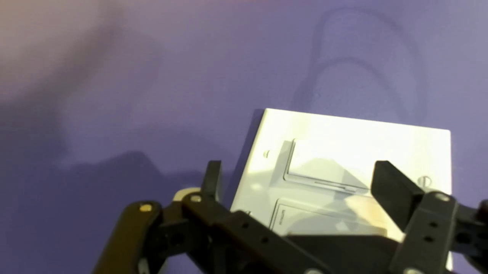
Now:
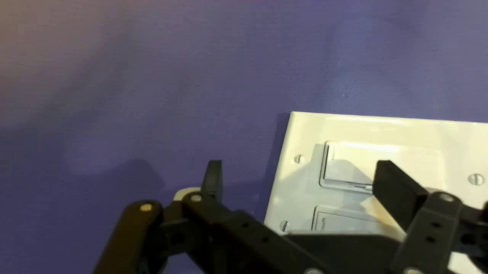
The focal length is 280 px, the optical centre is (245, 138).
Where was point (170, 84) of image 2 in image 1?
[154, 75]
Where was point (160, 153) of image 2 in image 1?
[139, 142]
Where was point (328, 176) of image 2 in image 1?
[291, 171]
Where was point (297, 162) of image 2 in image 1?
[265, 157]
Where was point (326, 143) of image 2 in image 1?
[294, 140]
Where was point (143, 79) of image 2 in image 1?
[128, 69]
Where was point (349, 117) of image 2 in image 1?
[318, 116]
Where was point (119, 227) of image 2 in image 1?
on the gripper
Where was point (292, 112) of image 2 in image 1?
[267, 109]
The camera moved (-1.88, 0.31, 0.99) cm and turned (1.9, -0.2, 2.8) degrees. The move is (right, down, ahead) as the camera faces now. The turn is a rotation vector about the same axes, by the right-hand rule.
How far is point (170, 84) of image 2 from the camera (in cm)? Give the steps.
In image 1: (154, 75)
Lens distortion: small
Without the rotation = (154, 75) rotated by (-1.9, 0.2, -2.8) degrees = (153, 89)
Shift in x = 153 − 170 = -17 px
Pixels from centre = 153 − 245 = -92 px
Depth = (focal length × move right − pixels from centre × move ahead) / shift = (280 × (-1.88) − (-92) × 0.99) / (-17) = (-526.4 − (-91.08)) / (-17) = -435.32 / (-17) = 25.6 cm
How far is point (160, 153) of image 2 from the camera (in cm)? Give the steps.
In image 1: (139, 142)
Lens distortion: small
Without the rotation = (139, 142) rotated by (-1.9, 0.2, -2.8) degrees = (141, 156)
Shift in x = 141 − 160 = -19 px
Pixels from centre = 141 − 245 = -104 px
Depth = (focal length × move right − pixels from centre × move ahead) / shift = (280 × (-1.88) − (-104) × 0.99) / (-19) = (-526.4 − (-102.96)) / (-19) = -423.44 / (-19) = 22.3 cm
